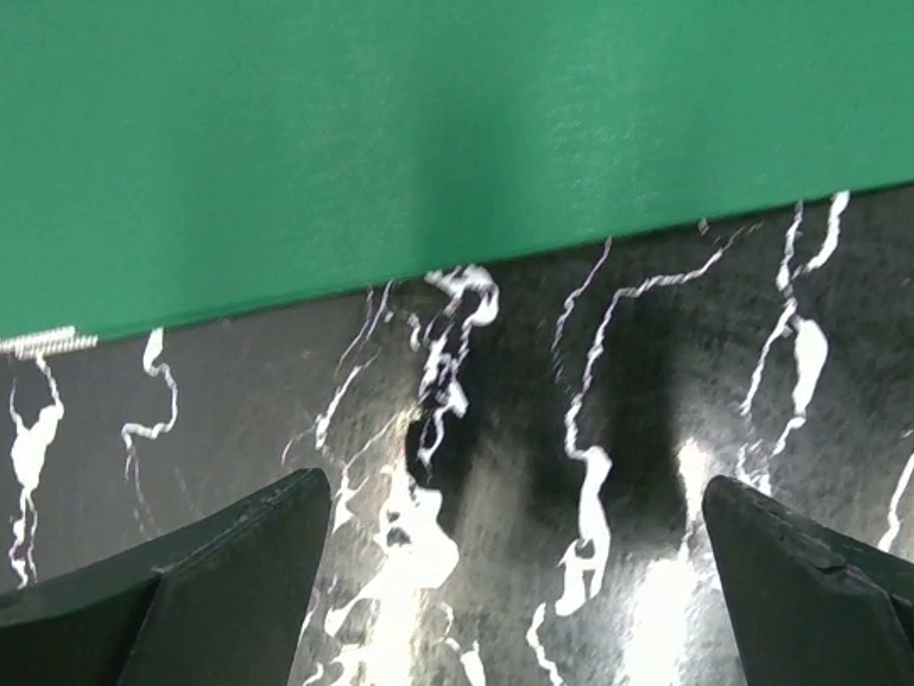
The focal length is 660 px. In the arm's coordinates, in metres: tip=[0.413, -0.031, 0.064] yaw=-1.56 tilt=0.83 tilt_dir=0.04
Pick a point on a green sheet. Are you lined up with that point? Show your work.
Green sheet: pixel (198, 159)
Where the gripper would land, going straight down: (525, 468)
Offset right in the image ≈ -0.098 m
Offset up in the image ≈ 0.090 m
Image right, in the arm's axes = (cos(yaw), sin(yaw)) = (cos(-1.56), sin(-1.56)) = (0.011, -1.000)
Image up, in the arm's axes = (-sin(yaw), cos(yaw)) = (1.000, 0.011)
Move = offset right · image right + offset up · image up = -0.098 · (0.011, -1.000) + 0.090 · (1.000, 0.011) = (0.089, 0.099) m
Target = tip + move = (0.413, -0.031) + (0.089, 0.099) = (0.502, 0.068) m
Length of the move = √(0.089² + 0.099²) = 0.133 m
Lined up (within 0.02 m)? 0.133 ≥ 0.02, so no
